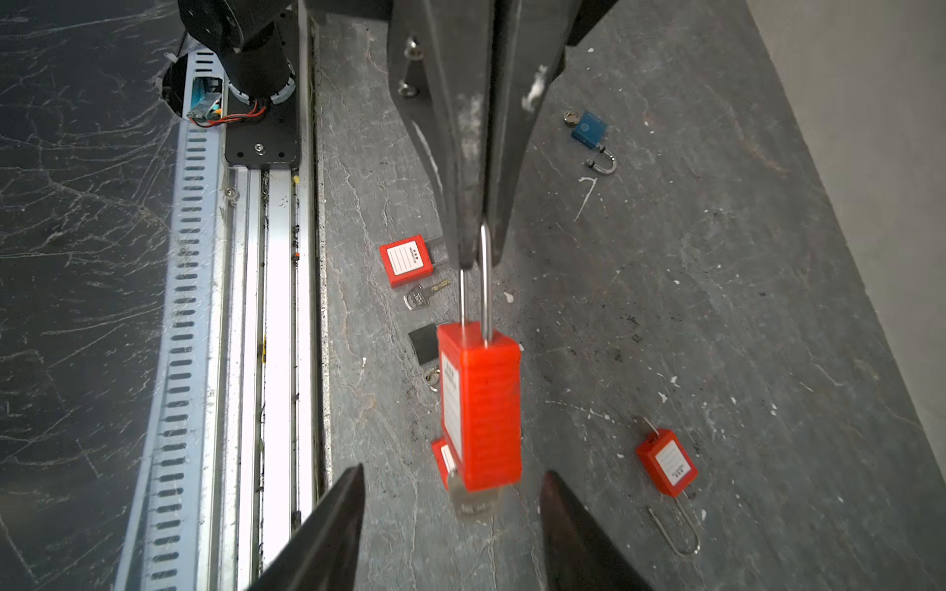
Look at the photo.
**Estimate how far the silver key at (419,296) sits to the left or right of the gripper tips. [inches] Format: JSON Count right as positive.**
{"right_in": -1.2}

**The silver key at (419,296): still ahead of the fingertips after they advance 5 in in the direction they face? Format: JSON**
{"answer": true}

